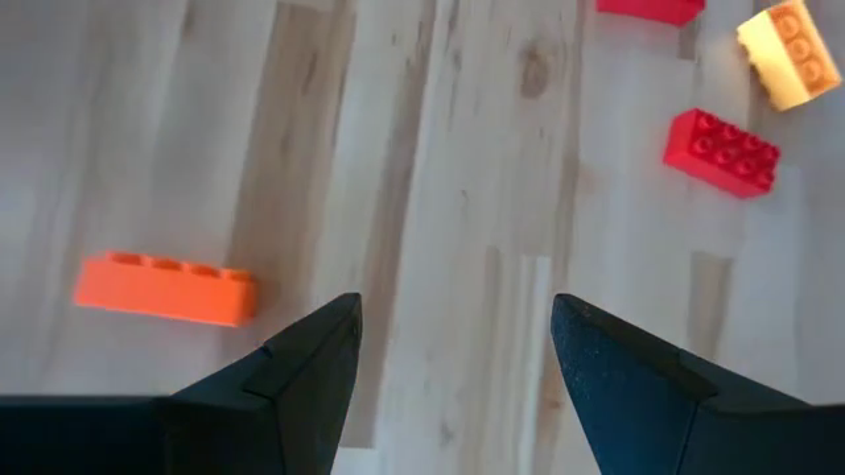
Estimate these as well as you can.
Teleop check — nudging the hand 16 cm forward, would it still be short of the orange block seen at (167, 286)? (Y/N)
N
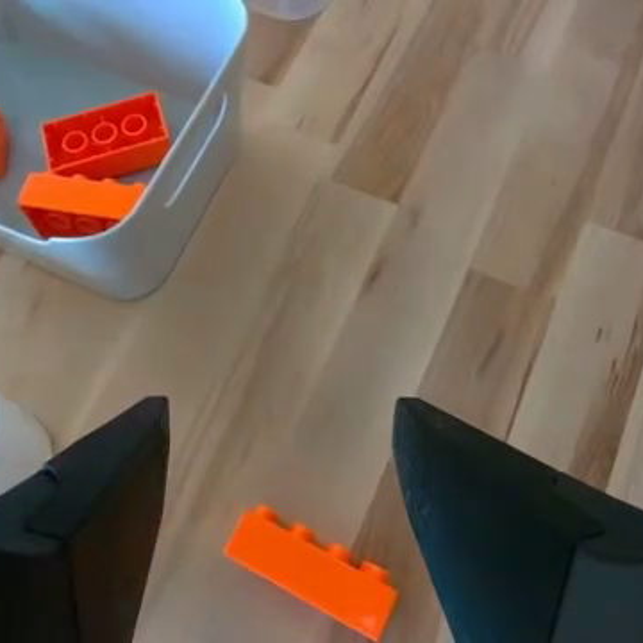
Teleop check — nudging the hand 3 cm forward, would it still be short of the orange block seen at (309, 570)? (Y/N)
Y
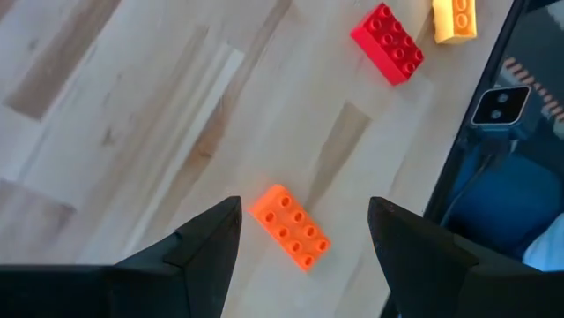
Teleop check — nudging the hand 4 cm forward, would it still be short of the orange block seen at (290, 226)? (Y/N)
Y
